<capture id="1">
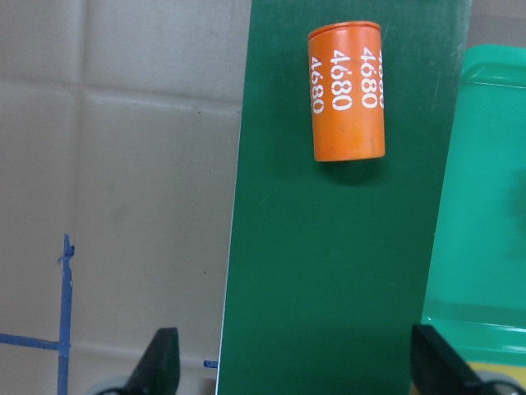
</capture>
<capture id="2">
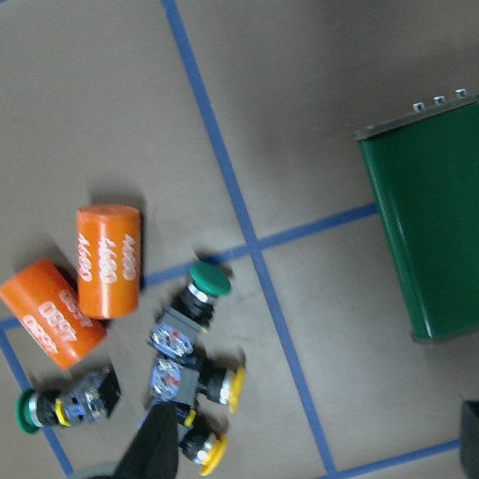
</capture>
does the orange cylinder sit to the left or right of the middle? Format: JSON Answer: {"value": "left"}
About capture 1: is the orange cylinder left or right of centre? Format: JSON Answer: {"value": "right"}
